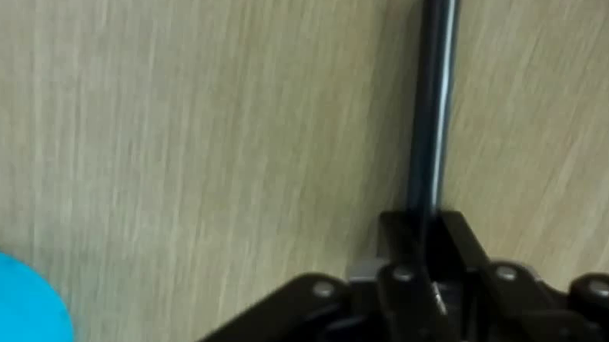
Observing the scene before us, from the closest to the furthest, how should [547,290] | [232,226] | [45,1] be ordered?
1. [547,290]
2. [45,1]
3. [232,226]

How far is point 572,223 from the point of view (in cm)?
16.2

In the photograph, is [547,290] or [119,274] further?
[119,274]

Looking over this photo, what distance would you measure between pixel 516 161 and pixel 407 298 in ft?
0.208

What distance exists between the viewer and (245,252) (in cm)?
17.2

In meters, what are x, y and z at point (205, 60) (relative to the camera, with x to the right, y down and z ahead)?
(-0.026, -0.029, 0.151)

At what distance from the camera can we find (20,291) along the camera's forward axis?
0.549 ft

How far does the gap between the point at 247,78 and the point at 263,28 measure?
14mm

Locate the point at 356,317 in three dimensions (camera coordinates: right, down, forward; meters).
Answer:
(0.011, 0.031, 0.120)

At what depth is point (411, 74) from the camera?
0.149 meters

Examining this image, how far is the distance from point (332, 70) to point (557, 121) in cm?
6.2

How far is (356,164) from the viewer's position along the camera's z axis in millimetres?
159

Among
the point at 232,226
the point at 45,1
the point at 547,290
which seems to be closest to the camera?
the point at 547,290

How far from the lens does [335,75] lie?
150mm

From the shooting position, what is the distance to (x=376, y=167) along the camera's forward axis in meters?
0.159

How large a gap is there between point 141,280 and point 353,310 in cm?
8.5

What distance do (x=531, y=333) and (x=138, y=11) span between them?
119 millimetres

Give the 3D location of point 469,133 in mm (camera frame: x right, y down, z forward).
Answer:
(45, -10, 154)

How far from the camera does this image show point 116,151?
6.41 inches

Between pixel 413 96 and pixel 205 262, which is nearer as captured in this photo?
pixel 413 96

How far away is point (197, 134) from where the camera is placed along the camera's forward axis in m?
0.159

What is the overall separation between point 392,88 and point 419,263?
0.047 m

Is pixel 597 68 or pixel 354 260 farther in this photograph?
pixel 354 260
